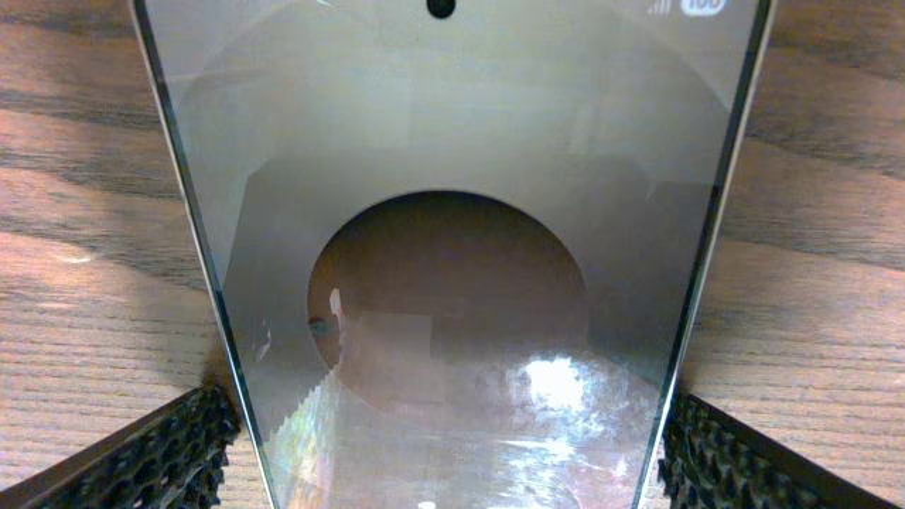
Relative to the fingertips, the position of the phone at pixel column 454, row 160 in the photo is higher.
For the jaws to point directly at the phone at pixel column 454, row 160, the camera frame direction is up.
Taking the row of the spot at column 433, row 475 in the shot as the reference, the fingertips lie above it.
